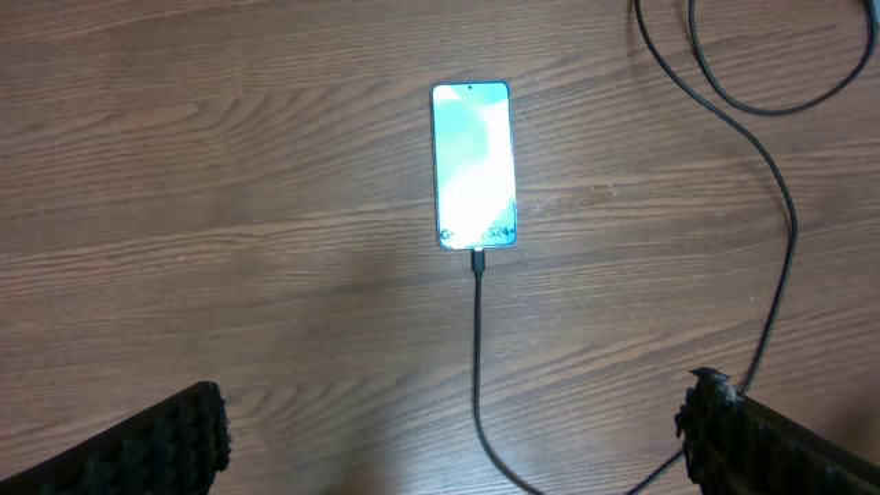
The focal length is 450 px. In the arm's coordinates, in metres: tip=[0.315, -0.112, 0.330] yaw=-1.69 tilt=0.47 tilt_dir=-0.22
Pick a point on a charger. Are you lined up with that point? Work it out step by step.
Charger: pixel (479, 343)
Where the gripper would land: (421, 287)
Gap right in the image ≈ 0.057 m
Gap up in the image ≈ -0.054 m
Image right, in the arm's axes = (cos(yaw), sin(yaw)) = (cos(-1.69), sin(-1.69)) = (-0.119, -0.993)
Image up, in the arm's axes = (-sin(yaw), cos(yaw)) = (0.993, -0.119)
Move = gap right · image right + gap up · image up = 0.057 · (-0.119, -0.993) + (-0.054) · (0.993, -0.119) = (-0.060, -0.050) m
Goal = tip + move = (0.315, -0.112) + (-0.060, -0.050) = (0.255, -0.162) m
Length of the move = √((-0.060)² + (-0.050)²) = 0.078 m
Lined up (within 0.02 m)? 0.078 ≥ 0.02, so no
